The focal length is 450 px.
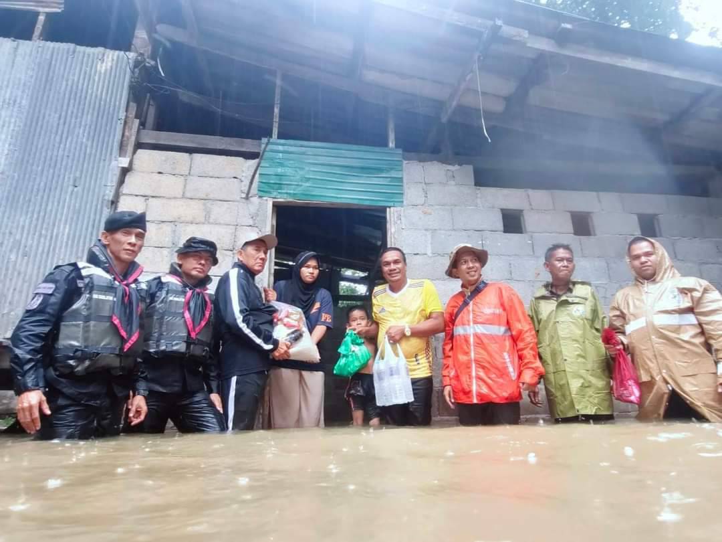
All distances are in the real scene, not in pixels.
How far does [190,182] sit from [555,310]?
3668 mm

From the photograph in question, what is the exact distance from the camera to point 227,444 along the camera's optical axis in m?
2.01

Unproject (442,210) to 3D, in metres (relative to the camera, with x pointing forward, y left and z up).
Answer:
(4.92, -0.89, 0.66)

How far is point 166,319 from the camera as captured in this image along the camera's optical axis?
2674mm

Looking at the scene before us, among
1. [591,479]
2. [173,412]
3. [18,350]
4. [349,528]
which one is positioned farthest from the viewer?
[173,412]

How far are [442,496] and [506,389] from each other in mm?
2116

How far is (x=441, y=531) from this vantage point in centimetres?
81

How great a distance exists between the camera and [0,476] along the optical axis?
1.32 meters

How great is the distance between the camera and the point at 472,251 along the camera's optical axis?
3.48 meters

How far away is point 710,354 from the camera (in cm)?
294

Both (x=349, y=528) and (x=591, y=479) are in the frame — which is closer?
(x=349, y=528)

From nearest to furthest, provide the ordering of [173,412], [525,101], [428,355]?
[173,412]
[428,355]
[525,101]

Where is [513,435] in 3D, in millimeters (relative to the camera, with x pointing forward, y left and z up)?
(2125, -718, -774)

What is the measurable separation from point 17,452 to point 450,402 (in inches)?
97.0

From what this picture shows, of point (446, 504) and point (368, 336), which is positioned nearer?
point (446, 504)

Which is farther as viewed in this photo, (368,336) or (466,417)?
(368,336)

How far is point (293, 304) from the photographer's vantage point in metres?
3.56

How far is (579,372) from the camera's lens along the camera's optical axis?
3148 millimetres

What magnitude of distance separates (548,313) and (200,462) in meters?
2.71

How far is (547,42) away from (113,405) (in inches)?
173

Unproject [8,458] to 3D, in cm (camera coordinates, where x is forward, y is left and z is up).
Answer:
(167, 131, -69)

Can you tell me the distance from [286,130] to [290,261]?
3615 millimetres

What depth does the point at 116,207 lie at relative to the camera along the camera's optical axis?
446 cm
